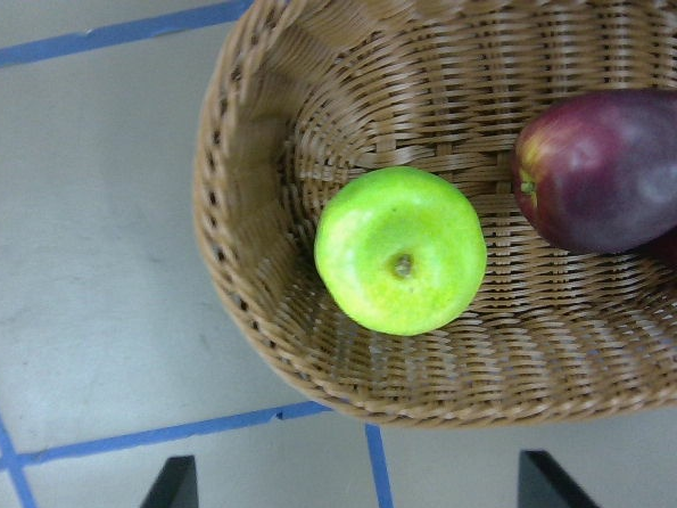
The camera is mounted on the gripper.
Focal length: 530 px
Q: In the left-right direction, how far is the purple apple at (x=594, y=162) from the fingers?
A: Right: 107 mm
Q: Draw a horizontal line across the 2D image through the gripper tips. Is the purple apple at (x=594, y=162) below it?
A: No
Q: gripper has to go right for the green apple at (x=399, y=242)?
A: Yes
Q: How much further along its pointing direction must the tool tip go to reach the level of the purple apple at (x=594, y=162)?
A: 77 mm
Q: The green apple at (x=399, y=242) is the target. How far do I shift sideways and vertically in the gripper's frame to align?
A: Right: 26 mm; up: 63 mm
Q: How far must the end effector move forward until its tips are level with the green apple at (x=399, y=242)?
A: 82 mm
